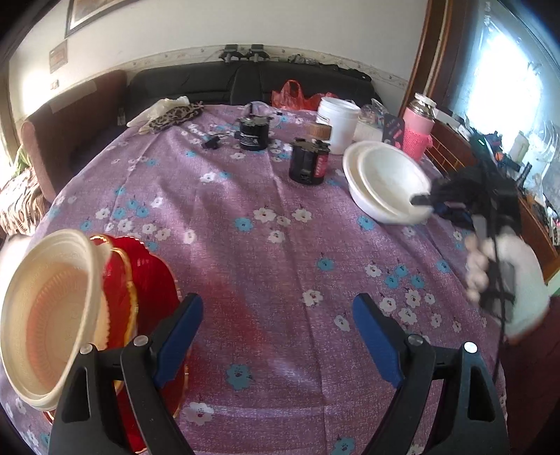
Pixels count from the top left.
how far apart the black sofa near [245, 84] and pixel [412, 75]
1. 698 mm
2. 398 mm
3. 1223 mm
4. 2144 mm
3.
Compare the black sofa near [245, 84] with pixel [318, 173]: which one is closer to the camera?
1. the black sofa near [245, 84]
2. pixel [318, 173]
2.
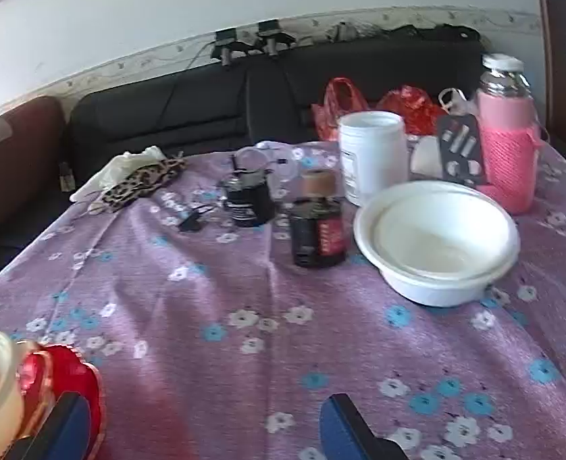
how far apart the dark jar near [319, 232] and pixel [130, 252]
1. 266 mm
2. 542 mm
1.
Compare the dark jar near [319, 232] with pixel [275, 213]: which one is closer to the camera?
1. the dark jar near [319, 232]
2. pixel [275, 213]
1.
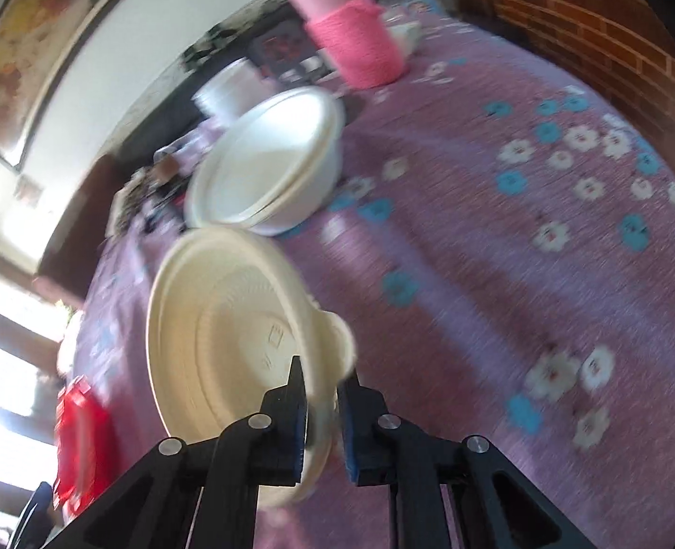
how far apart the white bowl near [270, 161] and the white tub near [233, 88]
1. 249 mm
2. 141 mm
3. 441 mm
4. 80 mm
2.
Compare the cream bowl near [228, 337] with the pink bottle near [356, 43]: which one is closer to the camera?
1. the pink bottle
2. the cream bowl
2.
